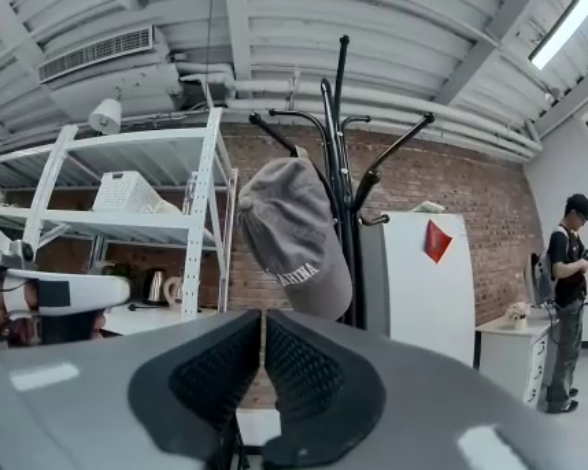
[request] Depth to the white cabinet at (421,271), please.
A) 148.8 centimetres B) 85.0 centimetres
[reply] B) 85.0 centimetres
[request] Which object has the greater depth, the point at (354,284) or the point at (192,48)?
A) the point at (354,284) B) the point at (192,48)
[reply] B) the point at (192,48)
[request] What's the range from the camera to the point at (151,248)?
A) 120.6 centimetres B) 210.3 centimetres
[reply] A) 120.6 centimetres
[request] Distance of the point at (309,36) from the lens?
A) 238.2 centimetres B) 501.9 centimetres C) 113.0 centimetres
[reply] C) 113.0 centimetres
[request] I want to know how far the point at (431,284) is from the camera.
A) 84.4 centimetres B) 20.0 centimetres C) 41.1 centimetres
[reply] A) 84.4 centimetres
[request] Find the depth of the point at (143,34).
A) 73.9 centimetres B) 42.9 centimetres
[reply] A) 73.9 centimetres
